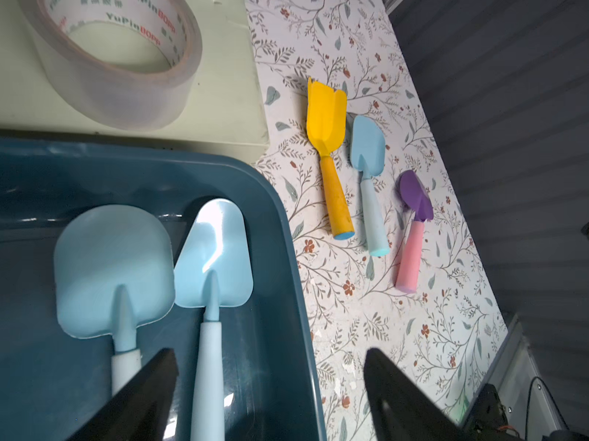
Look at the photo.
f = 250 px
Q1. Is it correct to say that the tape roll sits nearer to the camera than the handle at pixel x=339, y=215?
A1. yes

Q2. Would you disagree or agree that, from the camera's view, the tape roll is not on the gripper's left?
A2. disagree

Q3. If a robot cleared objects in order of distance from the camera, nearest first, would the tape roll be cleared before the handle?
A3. yes

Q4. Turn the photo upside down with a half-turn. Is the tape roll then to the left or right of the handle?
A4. right

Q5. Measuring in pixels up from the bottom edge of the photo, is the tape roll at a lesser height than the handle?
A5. no

